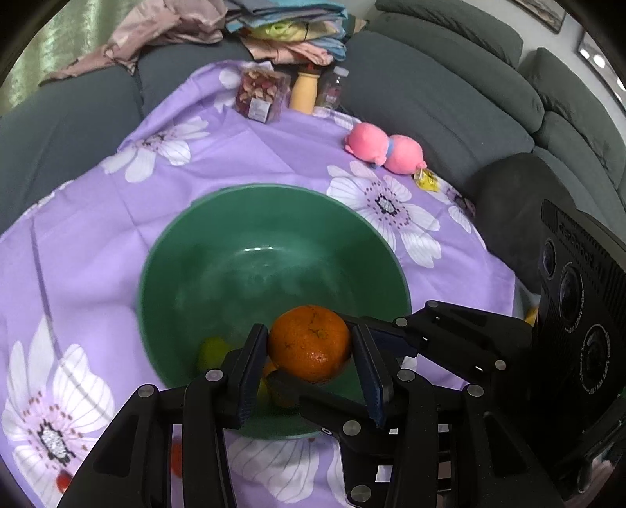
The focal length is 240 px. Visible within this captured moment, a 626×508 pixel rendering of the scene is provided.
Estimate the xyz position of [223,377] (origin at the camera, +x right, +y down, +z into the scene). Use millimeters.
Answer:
(-30, 38, 74)

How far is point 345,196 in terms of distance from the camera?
0.357 metres

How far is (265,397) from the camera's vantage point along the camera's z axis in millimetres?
160

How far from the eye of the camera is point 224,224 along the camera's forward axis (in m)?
0.215

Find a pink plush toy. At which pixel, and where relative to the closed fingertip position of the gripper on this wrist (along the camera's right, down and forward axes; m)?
(385,151), offset (0.152, -0.276, 0.307)

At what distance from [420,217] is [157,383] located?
0.460 m

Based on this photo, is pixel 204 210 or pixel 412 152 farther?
pixel 412 152

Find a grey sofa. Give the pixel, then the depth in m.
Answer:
[450,98], 0.439 m

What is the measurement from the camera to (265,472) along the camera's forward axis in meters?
0.126

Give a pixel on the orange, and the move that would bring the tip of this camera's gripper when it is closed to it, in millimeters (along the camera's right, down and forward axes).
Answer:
[309, 344], offset (-1, -1, -28)

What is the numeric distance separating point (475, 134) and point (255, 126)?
21.23 inches

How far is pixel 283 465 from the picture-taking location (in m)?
0.128

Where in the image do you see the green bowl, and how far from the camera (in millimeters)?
(168, 242), 165 millimeters

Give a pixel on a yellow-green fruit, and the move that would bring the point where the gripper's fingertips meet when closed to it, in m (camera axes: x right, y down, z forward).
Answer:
(213, 350), offset (-0.075, 0.028, 0.037)

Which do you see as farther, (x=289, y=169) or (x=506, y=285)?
(x=506, y=285)

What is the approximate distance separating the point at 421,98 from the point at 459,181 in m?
0.245

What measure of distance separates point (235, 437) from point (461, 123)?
73.2cm

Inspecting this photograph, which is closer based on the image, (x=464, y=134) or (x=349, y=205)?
(x=349, y=205)

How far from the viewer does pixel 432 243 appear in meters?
0.368

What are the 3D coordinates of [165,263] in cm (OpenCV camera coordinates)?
(-11.5, -0.4, 16.5)

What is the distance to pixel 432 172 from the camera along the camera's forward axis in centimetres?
54.3

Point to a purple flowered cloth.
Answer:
[98, 235]

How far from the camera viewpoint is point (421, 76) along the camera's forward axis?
451 millimetres
